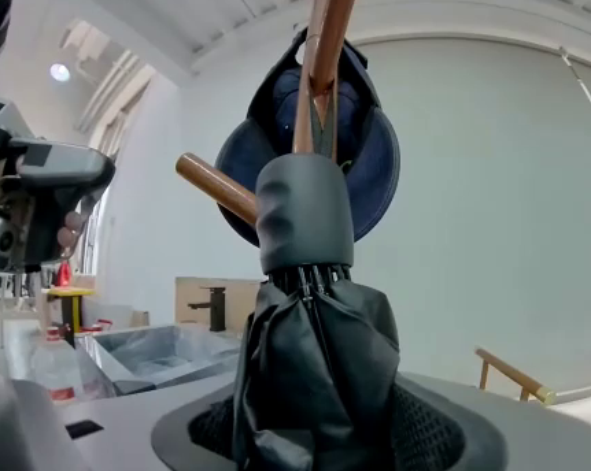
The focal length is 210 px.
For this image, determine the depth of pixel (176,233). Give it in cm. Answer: 117.7 cm
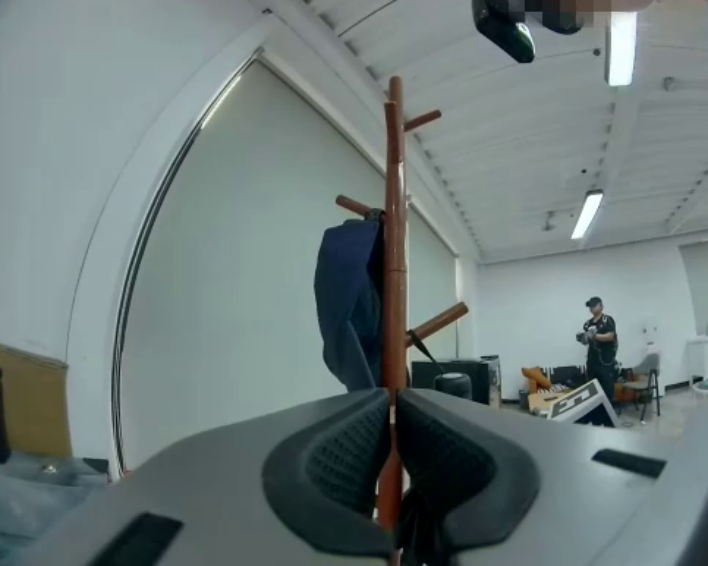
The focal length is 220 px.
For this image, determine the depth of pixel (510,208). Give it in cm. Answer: 258.9 cm
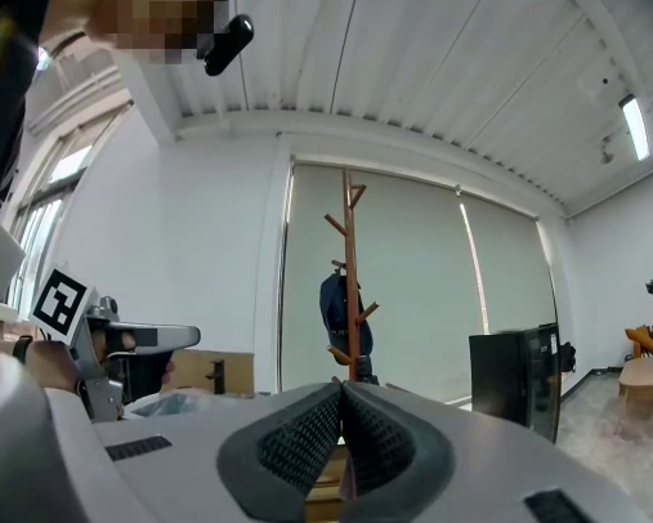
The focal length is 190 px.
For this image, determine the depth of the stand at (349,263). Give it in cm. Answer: 59.9 cm
